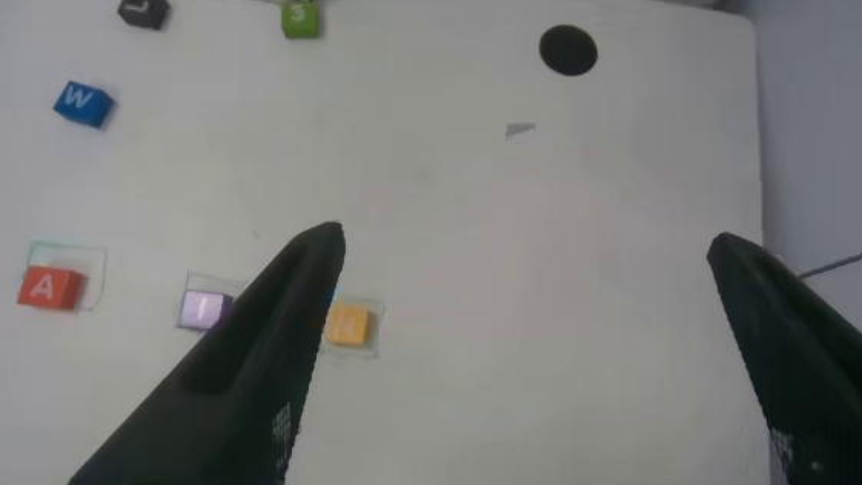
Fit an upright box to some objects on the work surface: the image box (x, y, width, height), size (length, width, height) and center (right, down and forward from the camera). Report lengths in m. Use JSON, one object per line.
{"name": "orange letter cube", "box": [18, 266, 65, 44], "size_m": [0.035, 0.030, 0.017], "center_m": [-0.289, 0.037, 0.416]}
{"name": "blue letter cube", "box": [54, 81, 60, 48], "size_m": [0.036, 0.031, 0.018], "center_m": [-0.290, -0.114, 0.460]}

